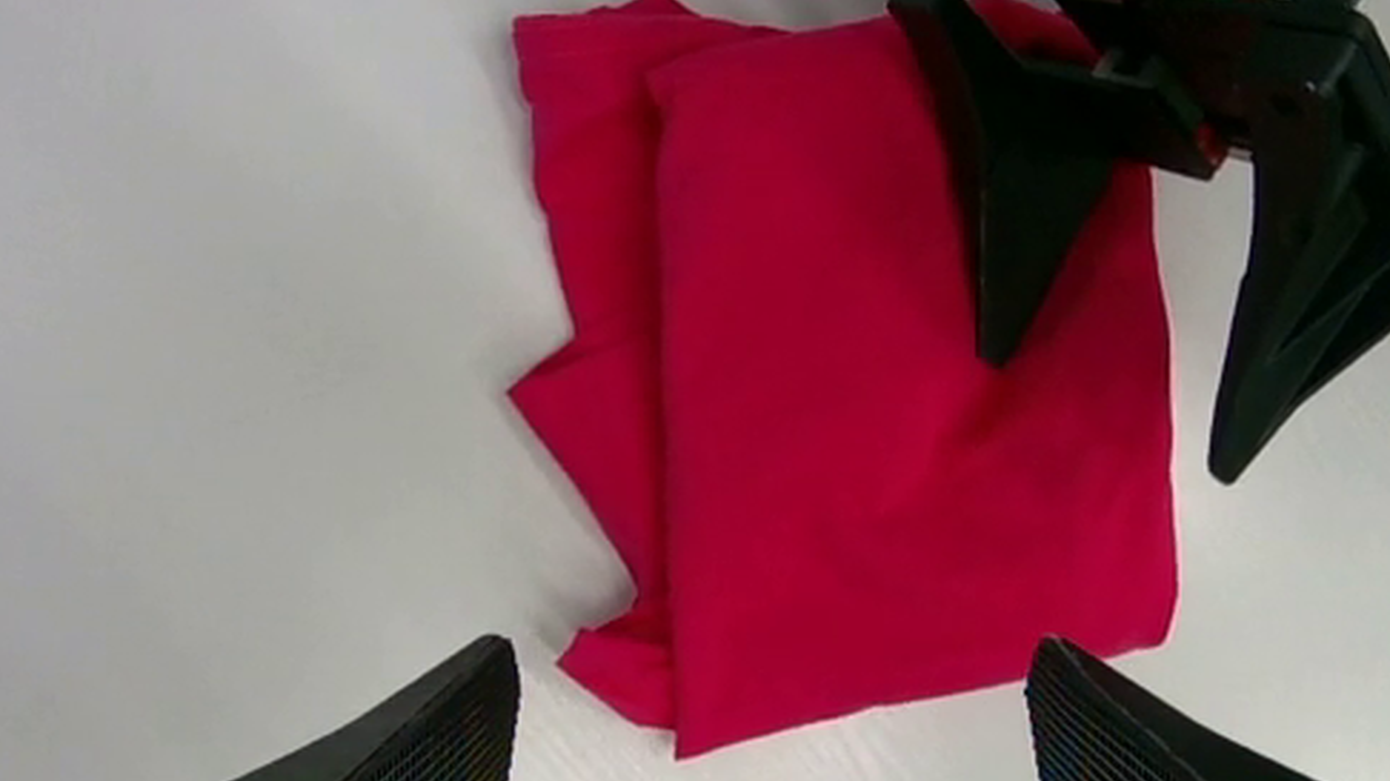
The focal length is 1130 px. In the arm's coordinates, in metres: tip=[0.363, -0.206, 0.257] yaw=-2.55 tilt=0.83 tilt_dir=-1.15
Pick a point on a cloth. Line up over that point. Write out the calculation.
Cloth: at (853, 516)
Spot straight below the gripper: (648, 539)
Gap right in the picture ≈ 0.065 m
Gap up in the picture ≈ 0.008 m
Picture right, in the arm's axes = (cos(yaw), sin(yaw)) = (cos(-2.55), sin(-2.55)) = (-0.830, -0.558)
Picture up, in the arm's axes = (-sin(yaw), cos(yaw)) = (0.558, -0.830)
Move = gap right × picture right + gap up × picture up = 0.065 × (-0.830, -0.558) + 0.008 × (0.558, -0.830) = (-0.049, -0.043) m
Target = tip + move = (0.363, -0.206) + (-0.049, -0.043) = (0.314, -0.249) m
Length of the move = √((-0.049)² + (-0.043)²) = 0.065 m
Lined up before the move (within 0.02 m)? 0.065 ≥ 0.02, so no
